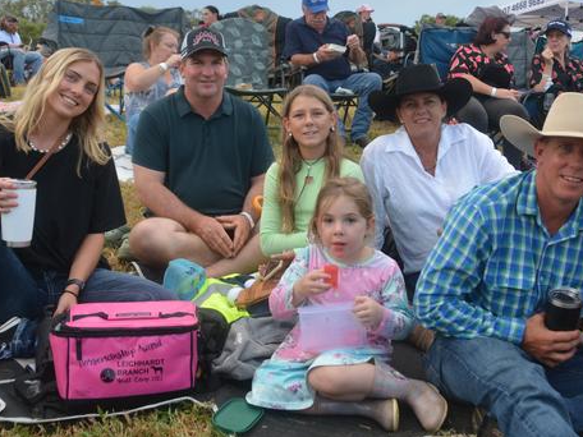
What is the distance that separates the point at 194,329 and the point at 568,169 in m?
1.54

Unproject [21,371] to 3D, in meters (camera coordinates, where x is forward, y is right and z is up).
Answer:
(2.82, -1.14, -0.65)

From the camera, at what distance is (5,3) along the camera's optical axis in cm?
7733

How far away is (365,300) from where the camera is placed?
239 centimetres

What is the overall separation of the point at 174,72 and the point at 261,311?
14.9ft

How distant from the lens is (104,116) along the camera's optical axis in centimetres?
311

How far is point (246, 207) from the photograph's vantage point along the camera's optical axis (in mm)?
3961

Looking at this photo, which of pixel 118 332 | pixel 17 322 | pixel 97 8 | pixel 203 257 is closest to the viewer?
pixel 118 332

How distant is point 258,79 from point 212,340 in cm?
703

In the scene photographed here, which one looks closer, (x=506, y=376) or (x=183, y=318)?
(x=506, y=376)

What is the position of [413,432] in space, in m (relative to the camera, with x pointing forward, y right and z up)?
(2.37, 0.46, -0.80)

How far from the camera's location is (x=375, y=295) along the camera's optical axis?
268 cm

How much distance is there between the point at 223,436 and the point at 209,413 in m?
0.21

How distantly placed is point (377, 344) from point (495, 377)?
64 centimetres

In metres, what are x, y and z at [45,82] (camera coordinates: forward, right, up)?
(2.92, -1.10, 0.62)

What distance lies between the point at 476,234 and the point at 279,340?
1.09m

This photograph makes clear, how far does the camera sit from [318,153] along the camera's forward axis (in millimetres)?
3523

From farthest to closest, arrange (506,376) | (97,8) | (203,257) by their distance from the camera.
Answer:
(97,8) > (203,257) > (506,376)

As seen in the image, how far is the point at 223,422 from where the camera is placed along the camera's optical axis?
7.92 feet

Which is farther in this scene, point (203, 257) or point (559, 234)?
point (203, 257)

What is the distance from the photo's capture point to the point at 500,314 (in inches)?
91.8

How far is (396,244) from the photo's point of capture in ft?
11.2

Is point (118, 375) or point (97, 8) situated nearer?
point (118, 375)
